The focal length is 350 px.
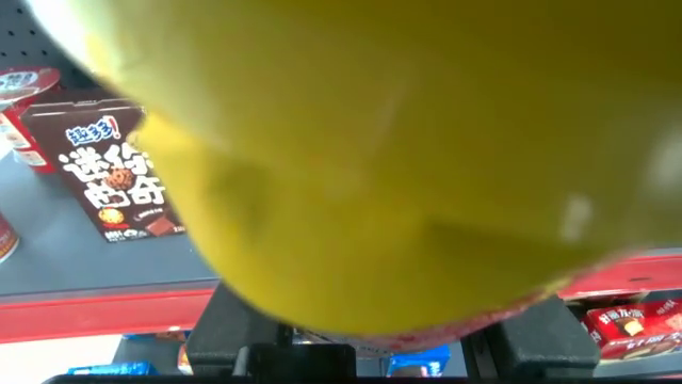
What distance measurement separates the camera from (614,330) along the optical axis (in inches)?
23.56

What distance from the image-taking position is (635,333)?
59.5 cm

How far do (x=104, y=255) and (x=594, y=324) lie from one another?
2.453 feet

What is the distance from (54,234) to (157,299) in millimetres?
149

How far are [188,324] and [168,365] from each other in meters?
0.375

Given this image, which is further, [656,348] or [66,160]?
[656,348]

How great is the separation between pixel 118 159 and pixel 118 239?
10.2cm

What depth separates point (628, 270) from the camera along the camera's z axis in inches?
13.94

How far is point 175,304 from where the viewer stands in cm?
31.8

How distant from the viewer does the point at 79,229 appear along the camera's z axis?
365 millimetres

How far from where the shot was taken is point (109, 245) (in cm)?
35.1

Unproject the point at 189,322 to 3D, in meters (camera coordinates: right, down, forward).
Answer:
(-0.140, 0.118, 0.320)

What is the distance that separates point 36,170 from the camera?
42.8cm

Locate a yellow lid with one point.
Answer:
(384, 149)

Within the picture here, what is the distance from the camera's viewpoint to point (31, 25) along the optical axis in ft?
1.369

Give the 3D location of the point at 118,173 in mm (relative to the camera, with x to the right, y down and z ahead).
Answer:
(-194, -19, 303)

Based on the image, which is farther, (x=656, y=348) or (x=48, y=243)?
(x=656, y=348)
